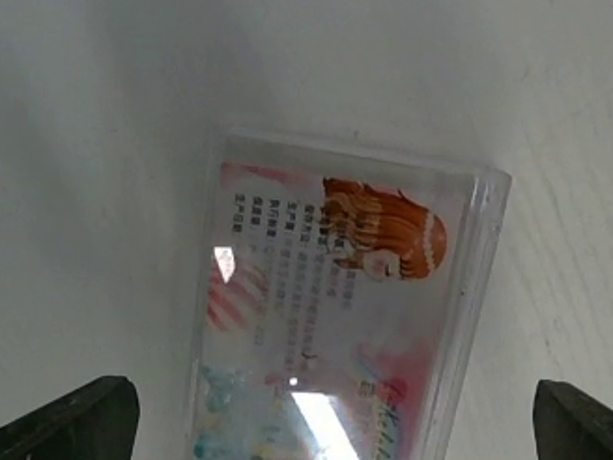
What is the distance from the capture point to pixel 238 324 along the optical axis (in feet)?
0.533

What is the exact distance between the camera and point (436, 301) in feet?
0.519

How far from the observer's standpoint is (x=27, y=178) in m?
0.173

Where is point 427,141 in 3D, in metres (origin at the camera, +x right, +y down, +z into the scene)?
(0.027, -0.019, 0.164)

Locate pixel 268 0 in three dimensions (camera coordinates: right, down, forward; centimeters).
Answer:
(-0.8, -4.7, 16.0)

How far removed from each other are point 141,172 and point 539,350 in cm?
10.3

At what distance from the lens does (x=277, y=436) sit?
0.551ft

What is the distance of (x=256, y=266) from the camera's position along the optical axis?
0.522 feet

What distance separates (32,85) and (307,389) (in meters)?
0.090

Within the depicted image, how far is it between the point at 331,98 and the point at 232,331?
0.182 feet

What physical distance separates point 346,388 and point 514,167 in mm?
62

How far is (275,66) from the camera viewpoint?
163 mm

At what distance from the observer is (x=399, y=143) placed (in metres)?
0.165

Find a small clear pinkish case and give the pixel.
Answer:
[331,373]

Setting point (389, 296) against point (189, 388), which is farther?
point (189, 388)

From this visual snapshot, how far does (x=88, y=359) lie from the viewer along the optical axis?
18.2 centimetres

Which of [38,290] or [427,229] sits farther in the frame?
[38,290]
